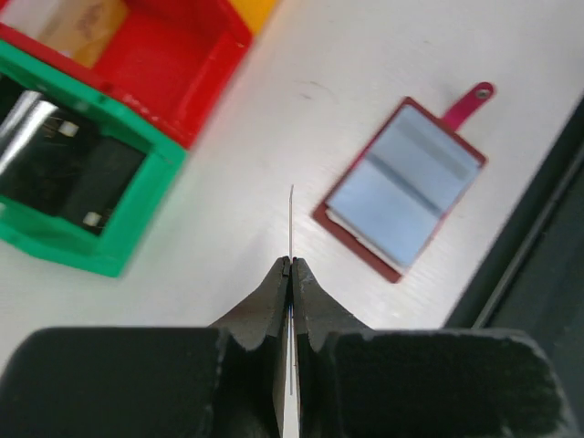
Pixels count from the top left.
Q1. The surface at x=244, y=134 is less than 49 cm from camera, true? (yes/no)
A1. Yes

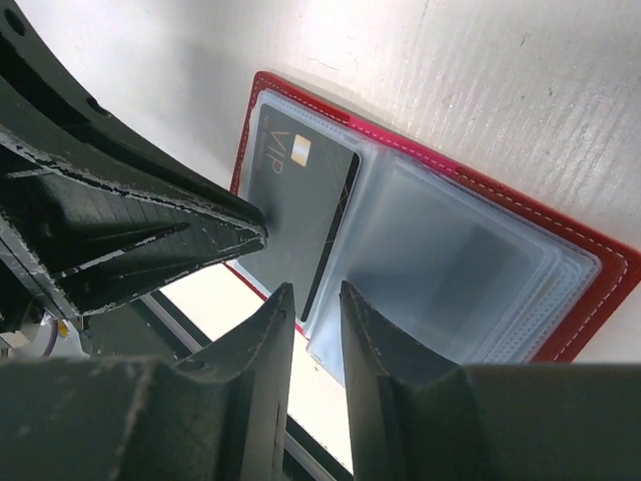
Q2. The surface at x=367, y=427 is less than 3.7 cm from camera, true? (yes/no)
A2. No

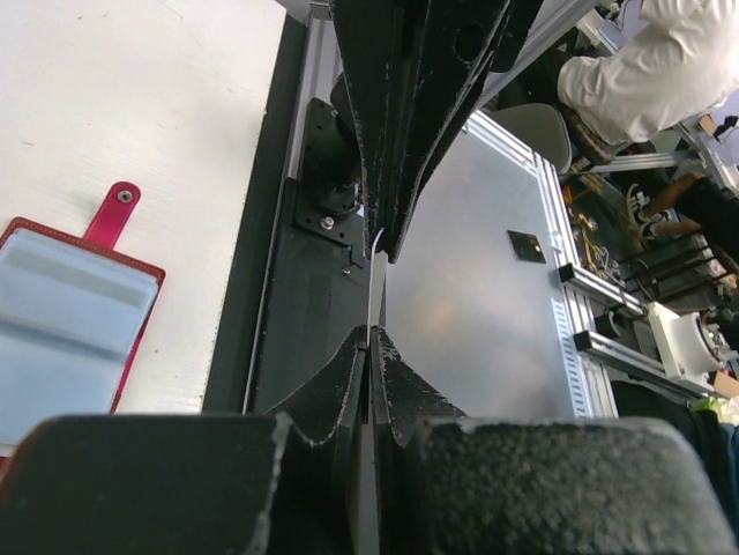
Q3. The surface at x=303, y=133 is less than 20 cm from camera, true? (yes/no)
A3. No

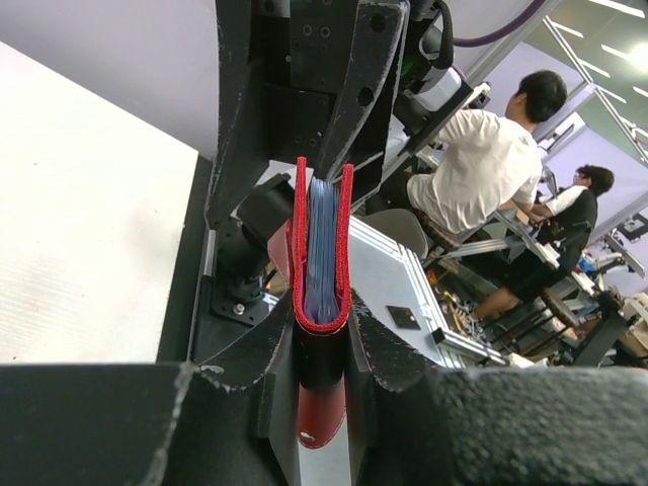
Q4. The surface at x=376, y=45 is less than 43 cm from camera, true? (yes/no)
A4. Yes

